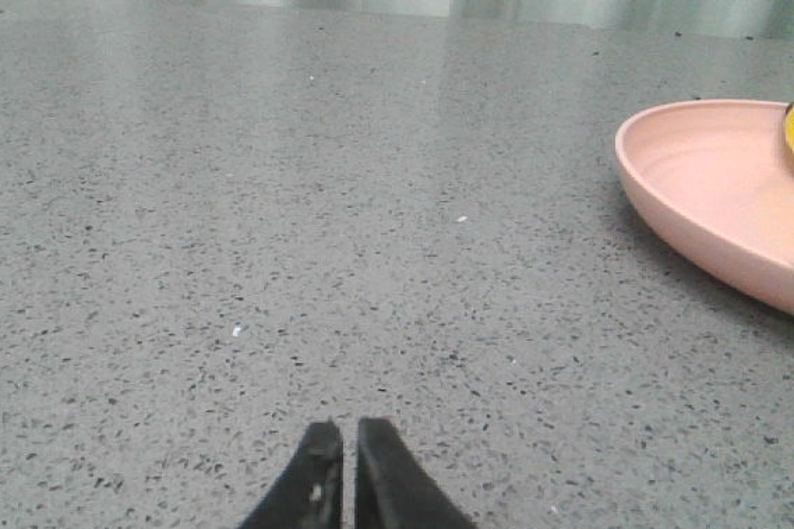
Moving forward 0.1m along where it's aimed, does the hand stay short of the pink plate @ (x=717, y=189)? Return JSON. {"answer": true}
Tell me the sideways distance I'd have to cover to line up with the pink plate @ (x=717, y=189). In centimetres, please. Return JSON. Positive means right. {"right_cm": 17.2}
